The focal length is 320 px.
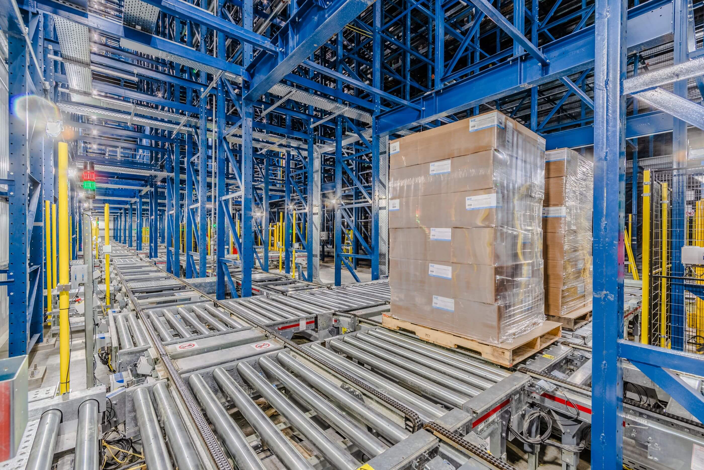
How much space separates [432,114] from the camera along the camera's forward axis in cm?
539

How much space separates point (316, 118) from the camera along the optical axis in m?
7.93

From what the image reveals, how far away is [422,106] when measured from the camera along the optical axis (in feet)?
18.3

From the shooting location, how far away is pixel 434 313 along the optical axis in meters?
2.94

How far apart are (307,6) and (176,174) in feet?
25.2

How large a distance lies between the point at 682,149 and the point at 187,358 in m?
6.25

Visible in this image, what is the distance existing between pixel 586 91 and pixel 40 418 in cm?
1520

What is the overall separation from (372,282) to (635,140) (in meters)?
9.47

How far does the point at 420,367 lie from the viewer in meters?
2.49

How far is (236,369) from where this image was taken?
251cm

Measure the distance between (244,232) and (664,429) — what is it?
4942 mm

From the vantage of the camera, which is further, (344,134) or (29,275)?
(344,134)

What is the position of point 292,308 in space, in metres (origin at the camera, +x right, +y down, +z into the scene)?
(-0.79, 0.98, 4.18)

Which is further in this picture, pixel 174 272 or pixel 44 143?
pixel 174 272

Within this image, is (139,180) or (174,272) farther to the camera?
(139,180)

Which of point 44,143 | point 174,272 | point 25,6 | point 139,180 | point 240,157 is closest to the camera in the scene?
point 25,6

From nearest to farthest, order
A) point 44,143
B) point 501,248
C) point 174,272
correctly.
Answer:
point 501,248 < point 44,143 < point 174,272

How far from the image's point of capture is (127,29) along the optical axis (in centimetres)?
378

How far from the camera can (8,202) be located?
3.62 m

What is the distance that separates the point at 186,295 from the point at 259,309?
2010 mm

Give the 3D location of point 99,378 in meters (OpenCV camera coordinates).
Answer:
(-3.39, 1.94, 4.24)

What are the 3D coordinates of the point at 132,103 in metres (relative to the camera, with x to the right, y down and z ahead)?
(-4.39, -2.63, 6.31)

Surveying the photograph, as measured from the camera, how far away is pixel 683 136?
409 centimetres
